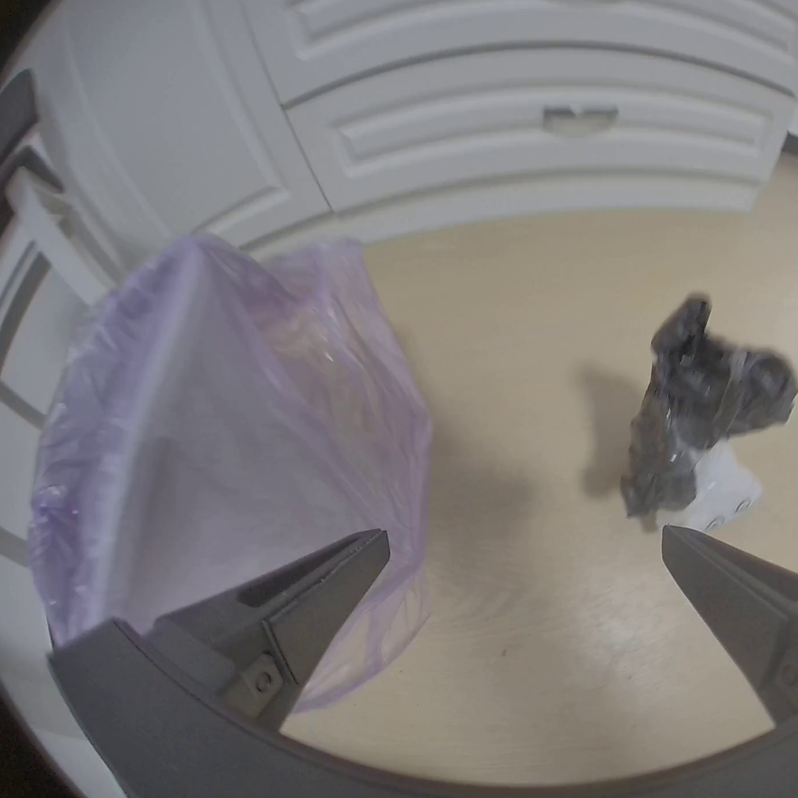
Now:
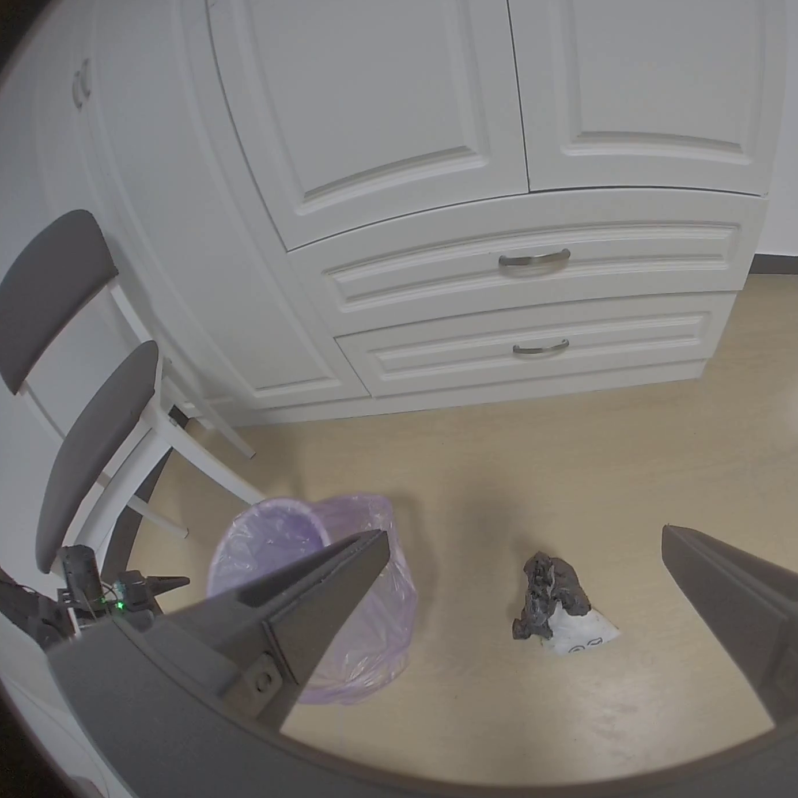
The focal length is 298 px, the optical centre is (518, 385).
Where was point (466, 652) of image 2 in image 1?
[515, 566]
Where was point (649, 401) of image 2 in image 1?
[703, 220]
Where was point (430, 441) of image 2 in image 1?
[416, 262]
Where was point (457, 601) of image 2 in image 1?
[484, 476]
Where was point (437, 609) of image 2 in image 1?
[451, 496]
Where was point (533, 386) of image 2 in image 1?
[560, 187]
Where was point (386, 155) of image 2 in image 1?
out of view
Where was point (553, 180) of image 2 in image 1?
out of view
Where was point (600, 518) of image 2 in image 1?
hidden
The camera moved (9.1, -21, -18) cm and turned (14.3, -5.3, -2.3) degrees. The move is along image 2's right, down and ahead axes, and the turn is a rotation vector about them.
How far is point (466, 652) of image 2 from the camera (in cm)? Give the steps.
Same point in image 1: (515, 566)
Lens distortion: too large to triangulate
Estimated depth ~ 36.6 cm
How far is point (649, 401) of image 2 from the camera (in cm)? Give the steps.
Same point in image 1: (703, 220)
Lens distortion: too large to triangulate
Estimated depth ~ 66.4 cm
